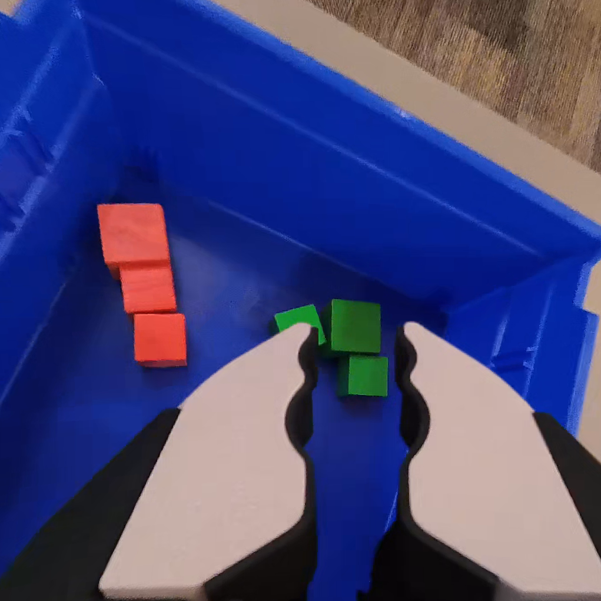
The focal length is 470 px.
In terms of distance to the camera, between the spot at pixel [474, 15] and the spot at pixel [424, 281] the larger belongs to the spot at pixel [474, 15].
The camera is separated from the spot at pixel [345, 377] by 9.0 inches.
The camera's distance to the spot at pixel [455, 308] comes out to 10.1 inches.
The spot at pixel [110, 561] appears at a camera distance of 2.6 inches.
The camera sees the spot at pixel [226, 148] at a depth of 8.5 inches.
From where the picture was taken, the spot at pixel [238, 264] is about 9.8 inches away.
